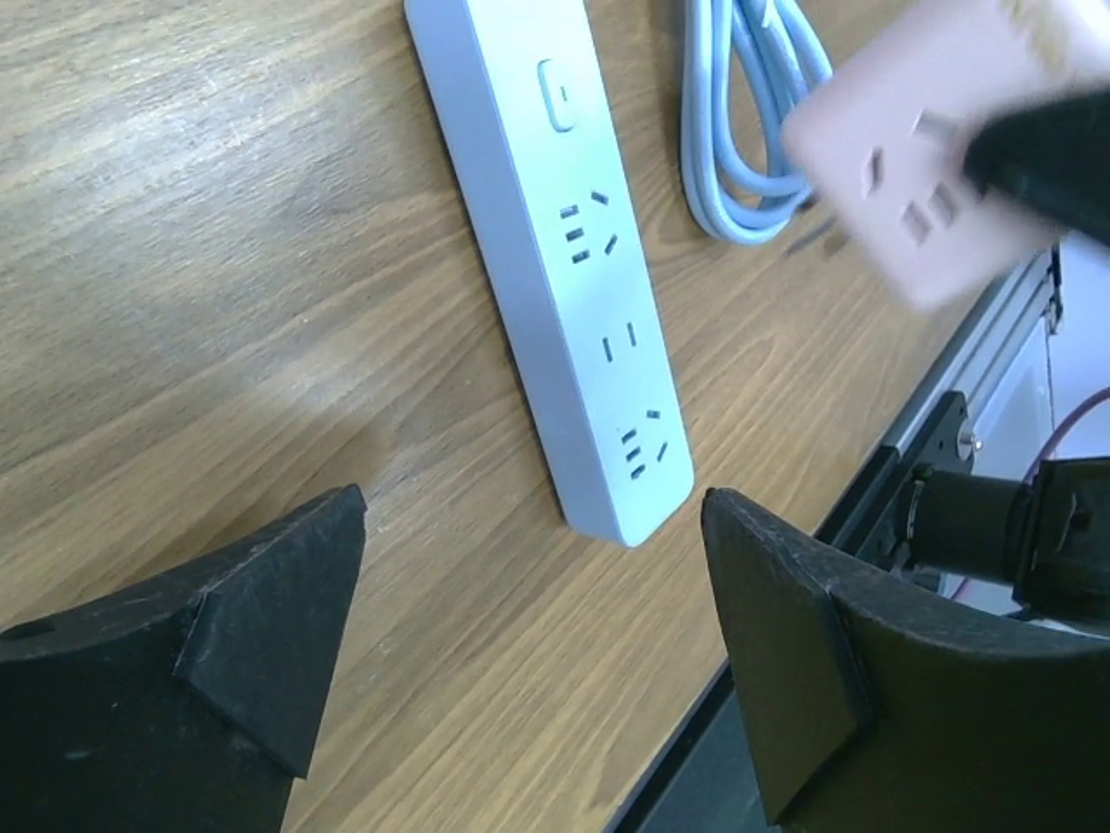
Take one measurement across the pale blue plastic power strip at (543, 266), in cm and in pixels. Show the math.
True size ~ 4.8 cm
Endpoints: (491, 283), (638, 236)
Size in the image = sqrt((638 - 491)**2 + (283 - 236)**2) = 154 px
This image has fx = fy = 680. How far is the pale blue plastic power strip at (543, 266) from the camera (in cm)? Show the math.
Distance from the camera = focal length * true size / size in the image = 680 * 4.8 / 154 = 21.2 cm
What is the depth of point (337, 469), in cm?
18.0
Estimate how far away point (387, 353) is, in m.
0.187
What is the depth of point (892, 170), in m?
0.139
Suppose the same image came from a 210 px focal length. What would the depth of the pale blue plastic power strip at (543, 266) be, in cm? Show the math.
Distance from the camera = focal length * true size / size in the image = 210 * 4.8 / 154 = 6.5 cm
